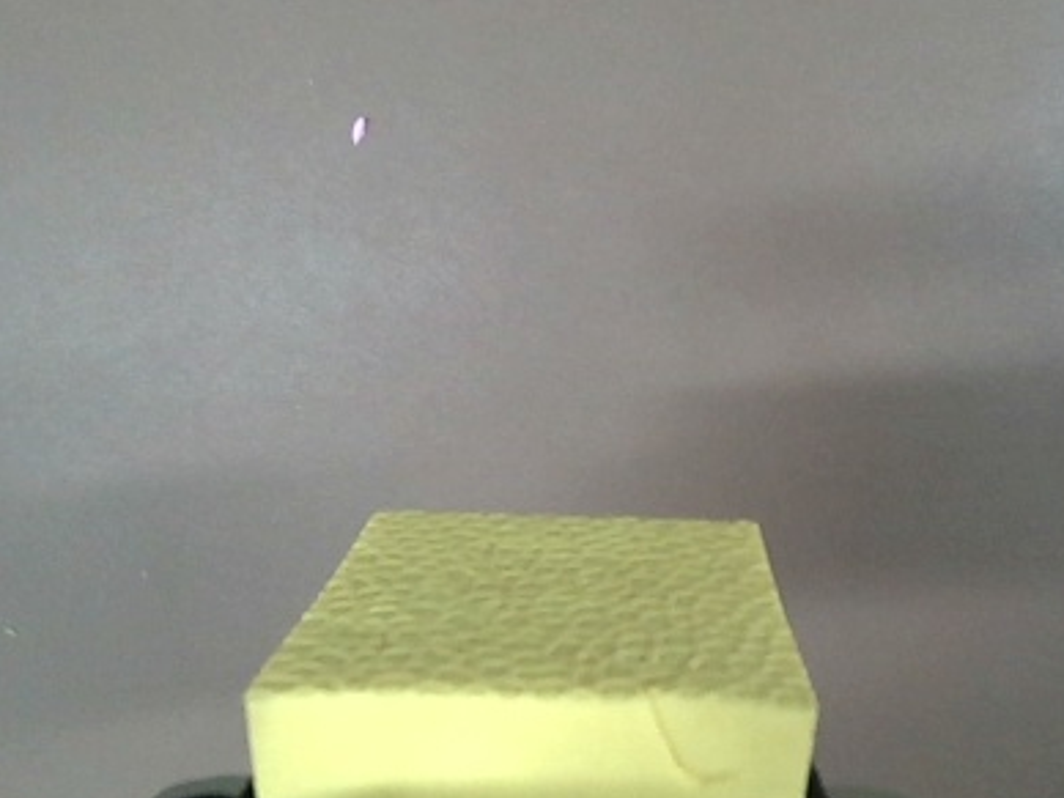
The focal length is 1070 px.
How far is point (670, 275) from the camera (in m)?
0.34
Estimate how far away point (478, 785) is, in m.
0.11
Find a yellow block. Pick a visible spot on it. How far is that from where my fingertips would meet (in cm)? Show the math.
Where the fingertips would meet: pixel (553, 761), depth ≈ 16.4 cm
Yellow block: pixel (530, 730), depth ≈ 10.4 cm
Ahead = object depth − fingertip depth = 10.4 − 16.4 = -6.0 cm
Right of the fingertips ≈ 0.2 cm
Down from the fingertips ≈ -2.6 cm
Distance = √(ahead² + right² + down²) = √((-6.0)² + 0.2² + (-2.6)²) = 6.5 cm
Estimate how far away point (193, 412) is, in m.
0.35
